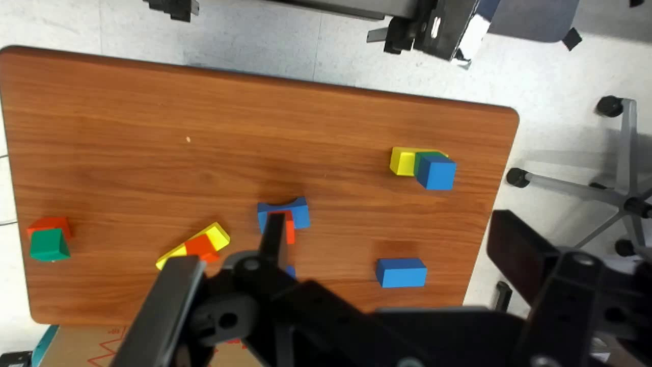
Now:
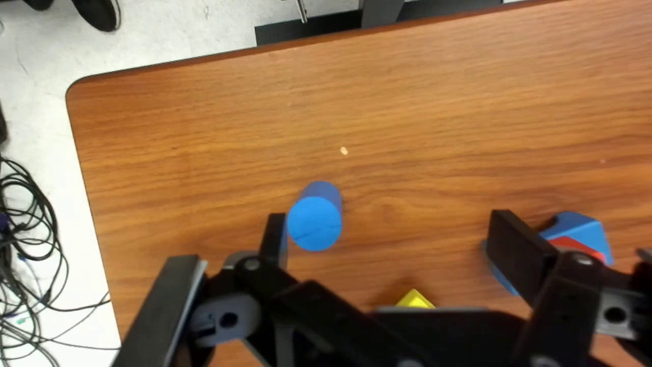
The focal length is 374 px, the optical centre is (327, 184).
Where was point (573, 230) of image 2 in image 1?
[296, 207]
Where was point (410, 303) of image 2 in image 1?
[211, 228]
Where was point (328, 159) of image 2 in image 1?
[177, 142]
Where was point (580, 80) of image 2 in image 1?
[321, 134]
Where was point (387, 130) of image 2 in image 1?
[215, 134]
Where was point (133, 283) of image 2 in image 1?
[33, 189]
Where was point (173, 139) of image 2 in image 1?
[76, 106]
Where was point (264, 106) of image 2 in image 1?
[141, 102]
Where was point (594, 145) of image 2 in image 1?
[322, 167]
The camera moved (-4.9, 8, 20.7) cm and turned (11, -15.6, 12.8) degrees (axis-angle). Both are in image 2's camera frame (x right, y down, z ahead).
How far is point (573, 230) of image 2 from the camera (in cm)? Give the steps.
Match in image 1: (296, 207)
Lens distortion: small
Without the rotation = (296, 207) rotated by (-11, 15.6, -12.8) degrees = (413, 277)
Shift in x = 413 − 573 = -160 px
Pixels from centre = 413 − 327 = 86 px
Depth = (focal length × move right − pixels from centre × move ahead) ÷ shift = (374 × (-4.9) − 86 × 20.7) ÷ (-160) = (-1832.6 − 1780.2) ÷ (-160) = -3612.8 ÷ (-160) = 22.6 cm
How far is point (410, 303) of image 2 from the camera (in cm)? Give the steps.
Match in image 1: (211, 228)
Lens distortion: small
Without the rotation = (211, 228) rotated by (-11, 15.6, -12.8) degrees = (334, 314)
Shift in x = 334 − 410 = -76 px
Pixels from centre = 334 − 327 = 7 px
Depth = (focal length × move right − pixels from centre × move ahead) ÷ shift = (374 × (-4.9) − 7 × 20.7) ÷ (-76) = (-1832.6 − 144.9) ÷ (-76) = -1977.5 ÷ (-76) = 26.0 cm
